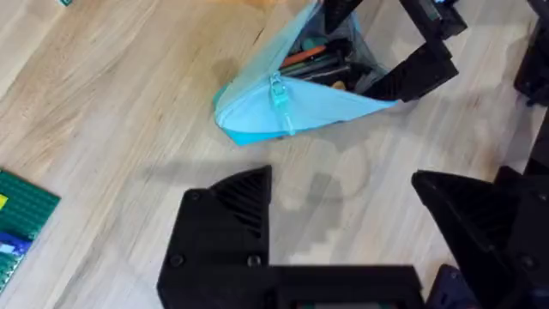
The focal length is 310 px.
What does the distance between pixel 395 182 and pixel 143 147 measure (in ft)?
1.14

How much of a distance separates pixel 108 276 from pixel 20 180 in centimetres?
15.3

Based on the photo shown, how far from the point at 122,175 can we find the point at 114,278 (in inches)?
4.83

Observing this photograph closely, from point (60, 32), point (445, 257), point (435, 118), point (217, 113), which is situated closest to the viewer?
point (217, 113)

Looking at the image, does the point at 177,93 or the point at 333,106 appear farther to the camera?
the point at 177,93

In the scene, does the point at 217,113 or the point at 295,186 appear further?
the point at 295,186

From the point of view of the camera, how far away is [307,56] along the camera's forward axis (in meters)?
0.41

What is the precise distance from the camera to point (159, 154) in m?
0.40

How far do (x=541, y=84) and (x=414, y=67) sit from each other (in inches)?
12.52

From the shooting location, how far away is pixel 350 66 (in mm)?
427

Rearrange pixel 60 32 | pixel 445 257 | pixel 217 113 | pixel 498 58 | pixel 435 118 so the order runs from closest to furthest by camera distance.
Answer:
pixel 217 113
pixel 60 32
pixel 445 257
pixel 435 118
pixel 498 58

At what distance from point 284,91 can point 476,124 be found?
13.16 inches

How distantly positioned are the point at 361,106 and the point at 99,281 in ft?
1.22

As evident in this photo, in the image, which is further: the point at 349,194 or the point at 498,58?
the point at 498,58

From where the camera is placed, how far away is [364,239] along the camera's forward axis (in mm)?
427

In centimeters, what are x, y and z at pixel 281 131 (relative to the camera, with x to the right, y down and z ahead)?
(1.3, -3.4, 41.0)

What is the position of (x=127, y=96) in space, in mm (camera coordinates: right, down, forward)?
(-187, -79, 403)

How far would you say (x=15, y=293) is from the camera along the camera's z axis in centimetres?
35.4

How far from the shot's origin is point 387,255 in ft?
1.41

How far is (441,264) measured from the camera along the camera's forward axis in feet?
1.45

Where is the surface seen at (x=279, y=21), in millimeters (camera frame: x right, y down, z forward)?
(10, -197, 453)

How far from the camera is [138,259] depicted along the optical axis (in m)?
0.38

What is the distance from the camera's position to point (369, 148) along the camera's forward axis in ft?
1.47
